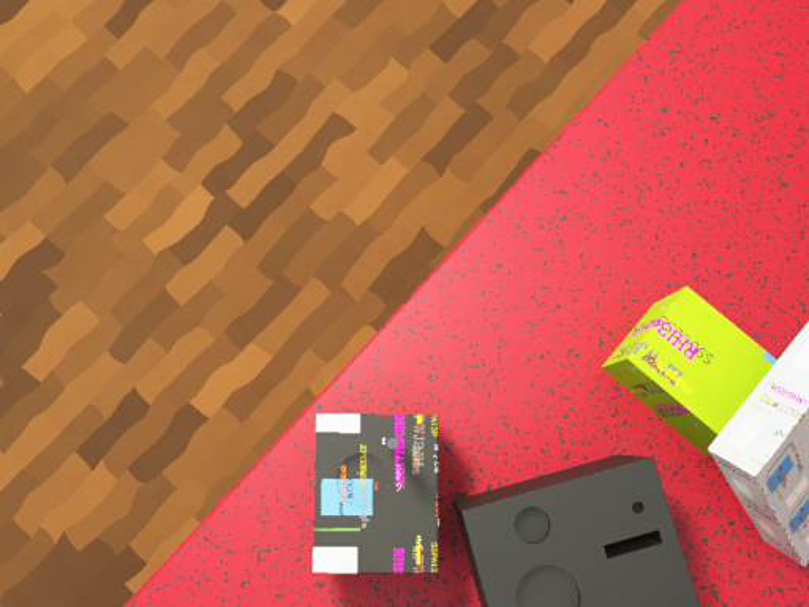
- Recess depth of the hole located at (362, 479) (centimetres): 0.3
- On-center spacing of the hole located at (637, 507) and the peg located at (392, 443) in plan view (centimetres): 12.8
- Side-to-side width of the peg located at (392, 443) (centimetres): 0.5
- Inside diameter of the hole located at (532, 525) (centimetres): 1.8
